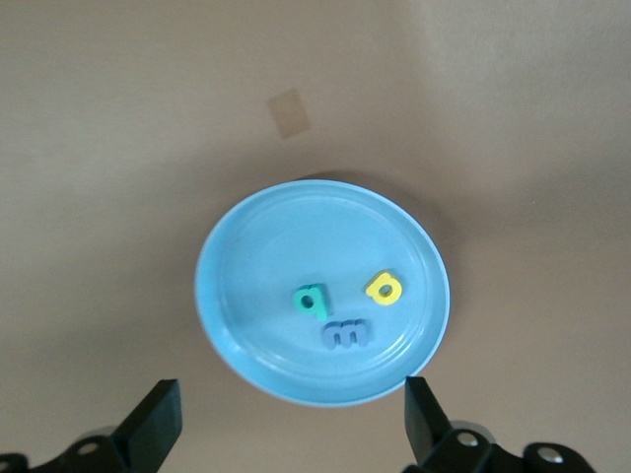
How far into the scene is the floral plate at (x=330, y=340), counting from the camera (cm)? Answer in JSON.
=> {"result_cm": null}
